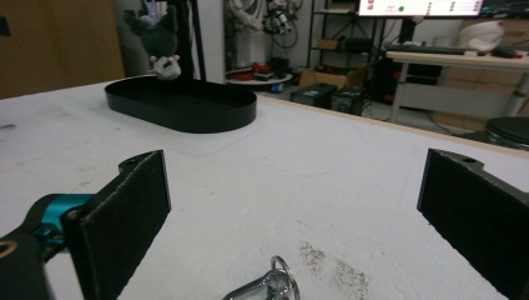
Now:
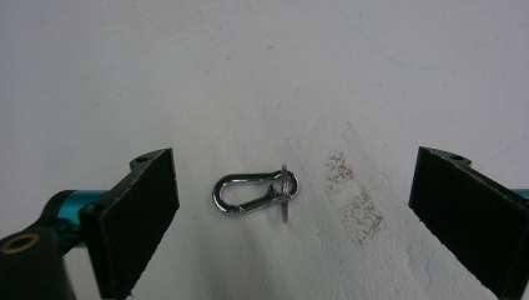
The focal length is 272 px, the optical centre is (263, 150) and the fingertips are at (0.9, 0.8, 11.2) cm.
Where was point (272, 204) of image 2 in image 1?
out of view
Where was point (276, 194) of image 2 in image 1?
[275, 290]
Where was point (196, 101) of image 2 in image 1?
[167, 250]
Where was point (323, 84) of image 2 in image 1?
[265, 203]
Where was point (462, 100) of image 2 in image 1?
[357, 183]
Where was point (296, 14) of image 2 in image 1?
[221, 169]
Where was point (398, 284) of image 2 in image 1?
out of view
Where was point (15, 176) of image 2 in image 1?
out of view
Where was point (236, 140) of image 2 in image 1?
[218, 267]
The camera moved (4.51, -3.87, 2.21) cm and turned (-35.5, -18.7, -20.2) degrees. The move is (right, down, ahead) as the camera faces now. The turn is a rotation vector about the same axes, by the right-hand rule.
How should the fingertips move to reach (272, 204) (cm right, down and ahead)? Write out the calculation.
Same point in image 1: out of view, so can't triangulate
Depth by eye ≈ 15.4 cm
Right of the camera = (x - centre x) * depth / focal length = (272 - 263) * 15.4 / 272 = 0.5 cm
Down from the camera = (y - centre y) * depth / focal length = (204 - 150) * 15.4 / 272 = 3.1 cm
Offset = (right, down, depth) - fingertips = (0.5, 3.1, 15.4) - (0.9, 0.8, 11.2) = (-0.4, 2.3, 4.2) cm
Between the fingers? no
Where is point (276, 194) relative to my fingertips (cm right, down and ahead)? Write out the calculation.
Same point in image 1: (275, 290)
Lens distortion: small
Without the rotation = (275, 290) rotated by (35.5, 18.7, 20.2) degrees = (345, 126)
Shift in x = 345 - 276 = 69 px
Pixels from centre = 345 - 263 = 82 px
Depth = (focal length * move right - pixels from centre * move ahead) / shift = (272 * 4.51 - 82 * 2.21) / 69 = (1226.72 - 181.22) / 69 = 1045.5 / 69 = 15.2 cm
Right of the camera = (x - centre x) * depth / focal length = (276 - 263) * 15.2 / 272 = 0.7 cm
Down from the camera = (y - centre y) * depth / focal length = (194 - 150) * 15.2 / 272 = 2.5 cm
Offset = (right, down, depth) - fingertips = (0.7, 2.5, 15.2) - (0.9, 0.8, 11.2) = (-0.2, 1.7, 4.0) cm
Between the fingers? no
